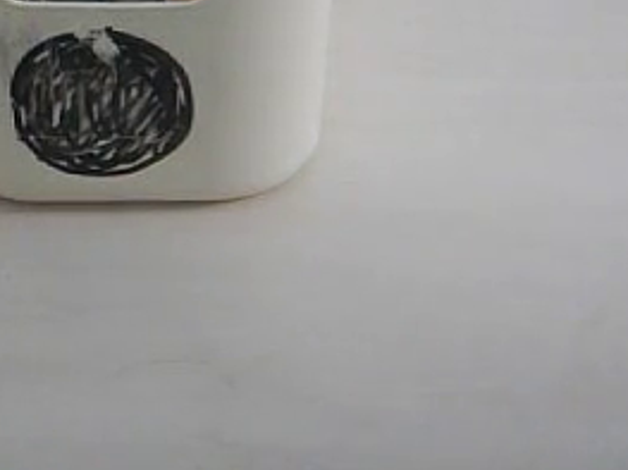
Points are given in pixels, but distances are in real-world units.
Measured point to point, pixel (249, 223) and pixel (161, 82) are 6.9 cm apart.
Measured point to point, pixel (564, 242) and pixel (20, 72) are 21.7 cm apart.
Measured point to point, pixel (514, 161) and pixel (612, 77) are 9.7 cm apart.
Pixel (161, 82) appears at a camera distance of 43.5 cm.
